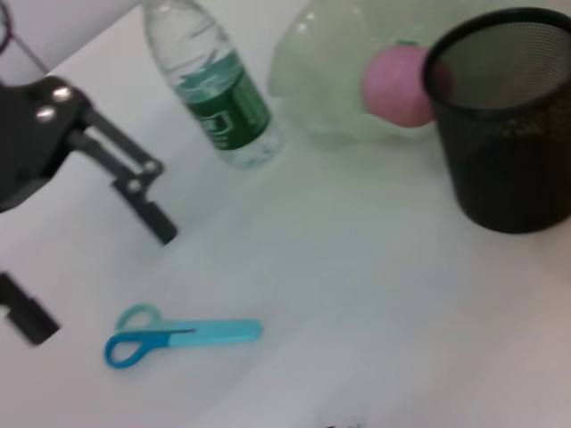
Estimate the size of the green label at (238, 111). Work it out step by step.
True size ≈ 5.3 cm
Opposite edges: (205, 131), (261, 98)
Size in the image = √((261 - 205)² + (131 - 98)²) = 65 px
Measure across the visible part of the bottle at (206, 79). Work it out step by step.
True size ≈ 5.3 cm
Opposite edges: (180, 96), (239, 60)
Size in the image = √((239 - 180)² + (96 - 60)²) = 69 px
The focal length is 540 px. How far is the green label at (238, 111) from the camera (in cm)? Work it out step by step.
Depth = focal length × true size / size in the image = 540 × 5.3 / 65 = 44.0 cm
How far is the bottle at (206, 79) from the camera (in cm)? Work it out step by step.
Depth = focal length × true size / size in the image = 540 × 5.3 / 69 = 41.5 cm
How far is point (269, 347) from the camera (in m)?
0.351
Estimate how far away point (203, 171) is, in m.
0.496
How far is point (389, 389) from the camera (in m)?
0.305
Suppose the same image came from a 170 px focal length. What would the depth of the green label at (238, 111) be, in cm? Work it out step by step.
Depth = focal length × true size / size in the image = 170 × 5.3 / 65 = 13.9 cm
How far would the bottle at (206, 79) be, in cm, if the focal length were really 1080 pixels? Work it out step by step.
Depth = focal length × true size / size in the image = 1080 × 5.3 / 69 = 83.0 cm
